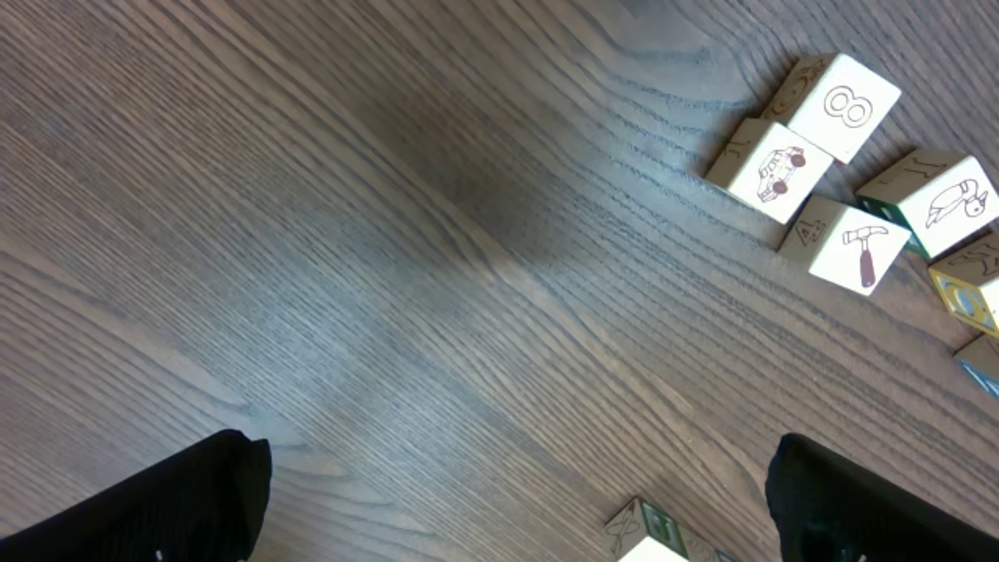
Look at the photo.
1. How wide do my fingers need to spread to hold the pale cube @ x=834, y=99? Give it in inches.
1.5
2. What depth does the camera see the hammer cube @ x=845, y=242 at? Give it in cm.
20.7
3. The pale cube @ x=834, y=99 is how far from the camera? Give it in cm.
18.8
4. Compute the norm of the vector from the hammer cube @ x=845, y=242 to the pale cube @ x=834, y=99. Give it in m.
0.058
